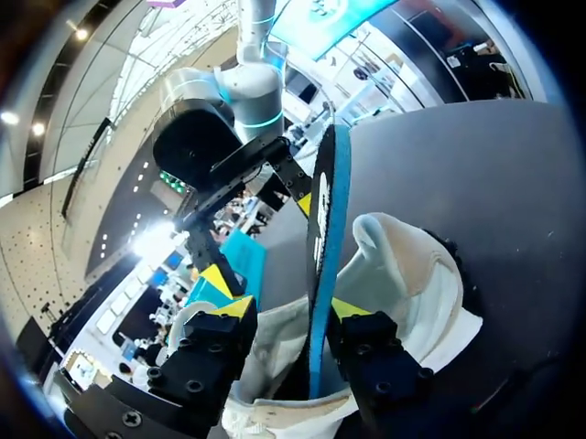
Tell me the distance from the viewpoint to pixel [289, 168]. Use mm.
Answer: Depth: 159 mm.
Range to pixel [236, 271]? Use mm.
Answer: The depth is 483 mm.
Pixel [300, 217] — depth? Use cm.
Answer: The camera is 62.1 cm from pixel [300, 217].
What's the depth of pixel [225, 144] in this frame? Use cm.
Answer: Around 15.9 cm.
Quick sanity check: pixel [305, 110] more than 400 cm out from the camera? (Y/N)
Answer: Y
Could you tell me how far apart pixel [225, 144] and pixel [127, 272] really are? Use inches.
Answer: roughly 280.8 in
